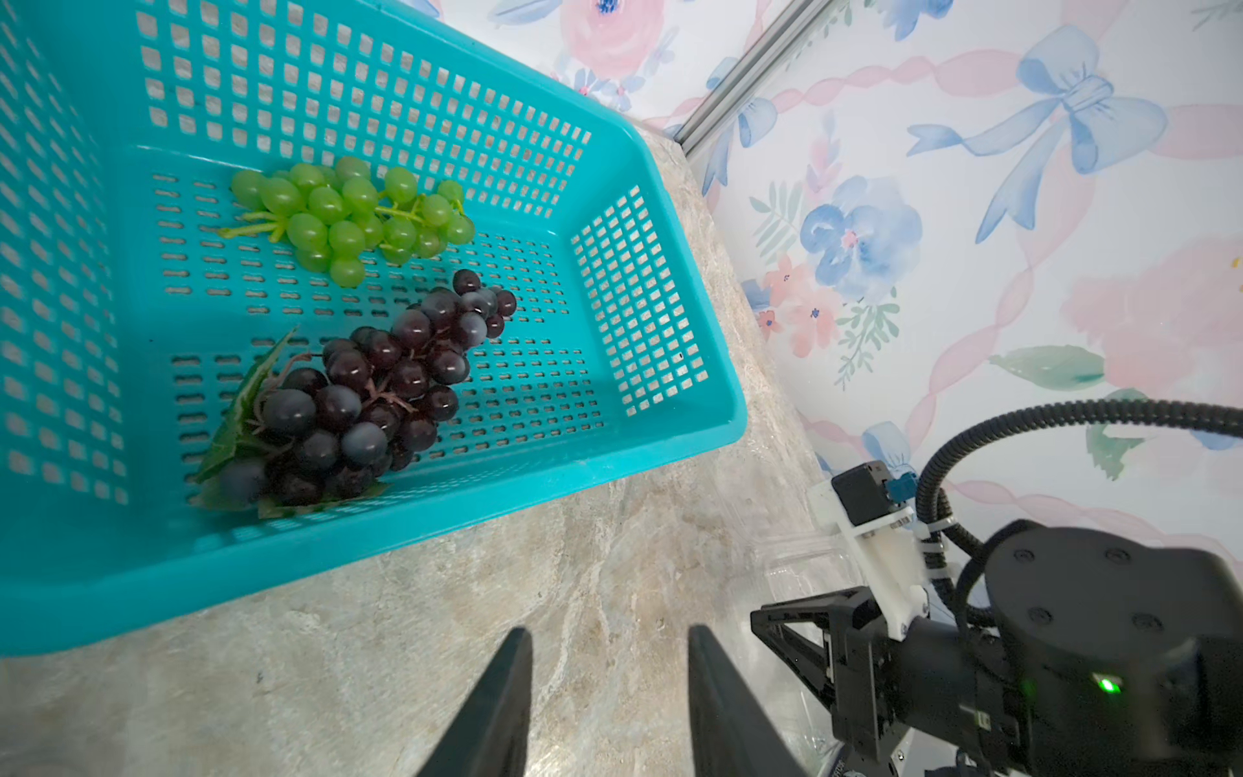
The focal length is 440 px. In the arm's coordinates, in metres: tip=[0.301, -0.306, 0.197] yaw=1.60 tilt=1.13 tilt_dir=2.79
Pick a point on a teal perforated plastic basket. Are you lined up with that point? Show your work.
Teal perforated plastic basket: at (153, 95)
Going straight down, the gripper lands at: (389, 658)
Offset right in the image ≈ -0.173 m
Offset up in the image ≈ 0.223 m
Image right, in the arm's axes = (cos(yaw), sin(yaw)) = (cos(1.60), sin(1.60)) = (-0.029, 1.000)
Image up, in the arm's axes = (-sin(yaw), cos(yaw)) = (-1.000, -0.029)
Move = offset right * image right + offset up * image up = -0.173 * (-0.029, 1.000) + 0.223 * (-1.000, -0.029) = (-0.218, -0.179) m
Target = tip + move = (0.301, -0.306) + (-0.218, -0.179) = (0.083, -0.485) m
Length of the move = sqrt((-0.218)^2 + (-0.179)^2) = 0.282 m
Lined up (within 0.02 m)? 0.282 >= 0.02, so no
